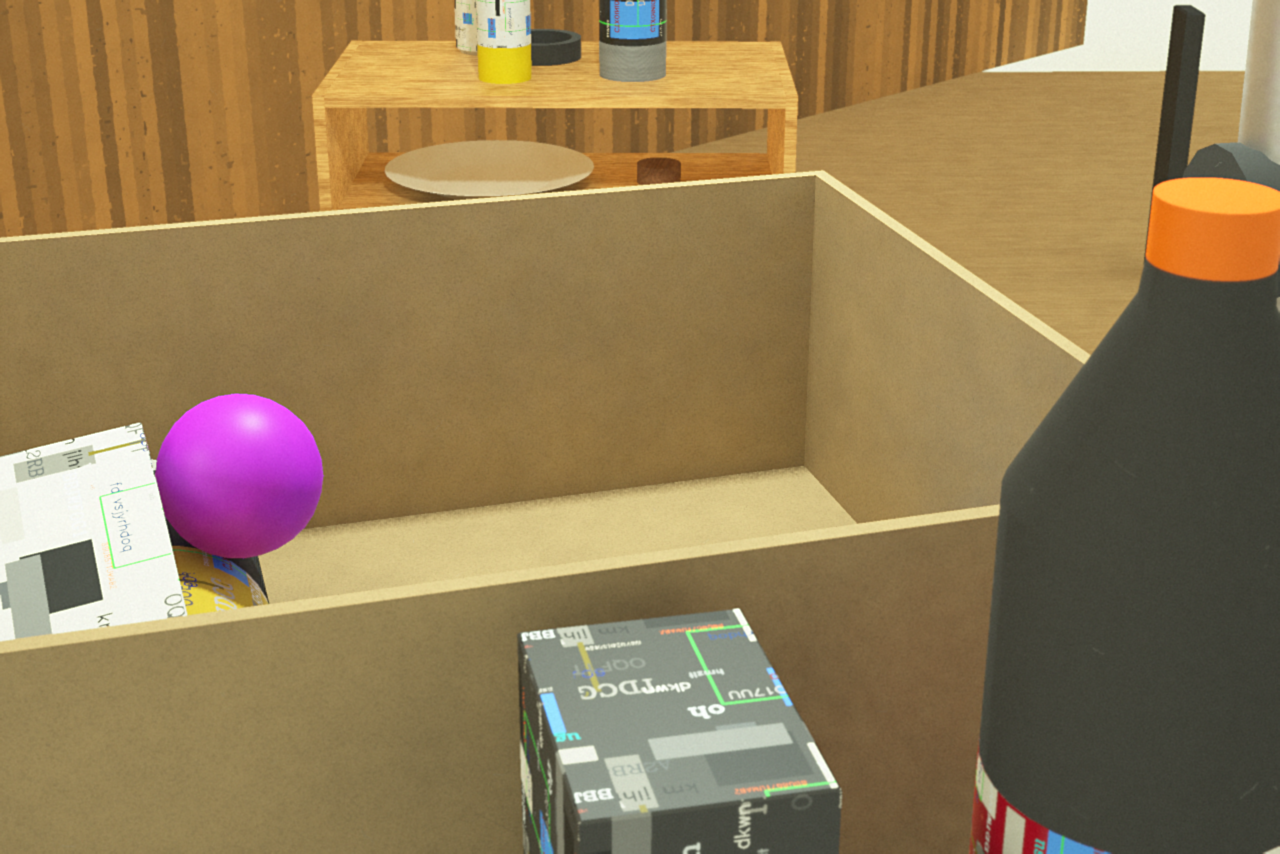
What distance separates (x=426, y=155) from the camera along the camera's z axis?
7.386 ft

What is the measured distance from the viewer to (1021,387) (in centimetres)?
76.9

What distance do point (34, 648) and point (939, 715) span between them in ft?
0.95

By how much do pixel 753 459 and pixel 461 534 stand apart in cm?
17.3

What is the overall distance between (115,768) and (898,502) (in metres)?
0.47

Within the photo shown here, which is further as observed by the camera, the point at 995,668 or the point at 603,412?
the point at 603,412

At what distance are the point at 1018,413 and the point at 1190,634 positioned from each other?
13.93 inches

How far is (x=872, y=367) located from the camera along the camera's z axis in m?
0.92

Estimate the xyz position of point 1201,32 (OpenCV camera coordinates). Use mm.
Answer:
(1049, -737, 3448)

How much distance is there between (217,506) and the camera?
71.9cm

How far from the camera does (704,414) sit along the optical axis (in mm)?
1000

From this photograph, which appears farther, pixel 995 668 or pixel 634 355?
pixel 634 355

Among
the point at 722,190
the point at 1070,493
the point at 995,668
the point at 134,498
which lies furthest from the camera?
the point at 722,190

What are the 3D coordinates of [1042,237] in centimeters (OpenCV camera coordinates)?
(85.1, -40.1, 390.0)

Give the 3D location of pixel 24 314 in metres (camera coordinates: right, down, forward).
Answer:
(-0.291, -0.053, 0.873)

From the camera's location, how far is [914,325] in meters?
0.87

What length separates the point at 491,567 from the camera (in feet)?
3.01

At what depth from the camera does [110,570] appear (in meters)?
0.67

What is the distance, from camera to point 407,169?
7.221 feet

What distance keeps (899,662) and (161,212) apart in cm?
316.4

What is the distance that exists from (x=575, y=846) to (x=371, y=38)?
3.50 metres

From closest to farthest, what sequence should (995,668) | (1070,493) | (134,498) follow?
1. (1070,493)
2. (995,668)
3. (134,498)
